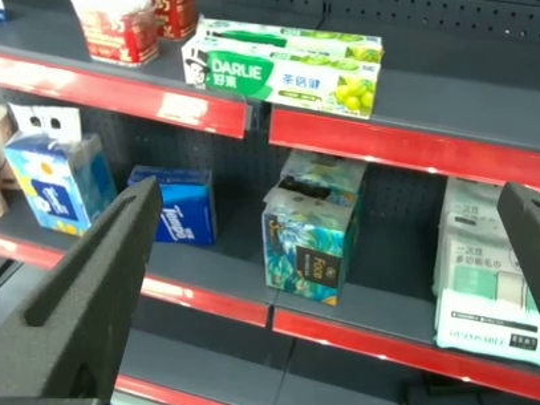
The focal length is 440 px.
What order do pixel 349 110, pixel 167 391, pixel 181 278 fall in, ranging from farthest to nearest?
1. pixel 167 391
2. pixel 181 278
3. pixel 349 110

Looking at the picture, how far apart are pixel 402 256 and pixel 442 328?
191 mm

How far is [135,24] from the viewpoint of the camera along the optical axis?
53.3 centimetres

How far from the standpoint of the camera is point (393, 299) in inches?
30.50

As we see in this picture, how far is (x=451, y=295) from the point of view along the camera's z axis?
703mm

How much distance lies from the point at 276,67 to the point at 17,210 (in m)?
0.76

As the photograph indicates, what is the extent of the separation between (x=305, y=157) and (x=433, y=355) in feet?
1.29

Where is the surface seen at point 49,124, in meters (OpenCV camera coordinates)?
(-0.392, -0.140, 0.820)

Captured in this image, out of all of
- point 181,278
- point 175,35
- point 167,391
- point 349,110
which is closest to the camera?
point 349,110

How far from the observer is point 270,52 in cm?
49.1

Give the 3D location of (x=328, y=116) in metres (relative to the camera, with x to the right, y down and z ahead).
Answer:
(0.067, -0.096, 0.489)

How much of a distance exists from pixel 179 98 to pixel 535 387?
2.246ft

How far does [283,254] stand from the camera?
72.0 cm

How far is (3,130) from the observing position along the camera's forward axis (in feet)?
2.99

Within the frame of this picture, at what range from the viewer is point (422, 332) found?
718 mm

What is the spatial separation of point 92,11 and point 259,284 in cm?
50.2

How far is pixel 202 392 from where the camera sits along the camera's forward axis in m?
1.03

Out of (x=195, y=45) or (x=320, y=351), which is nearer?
(x=195, y=45)

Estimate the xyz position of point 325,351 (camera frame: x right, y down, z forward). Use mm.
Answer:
(144, 375, 1084)

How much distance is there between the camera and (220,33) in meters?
0.53

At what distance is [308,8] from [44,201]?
23.56 inches

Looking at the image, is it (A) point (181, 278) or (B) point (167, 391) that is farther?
(B) point (167, 391)

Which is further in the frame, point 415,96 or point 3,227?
point 3,227
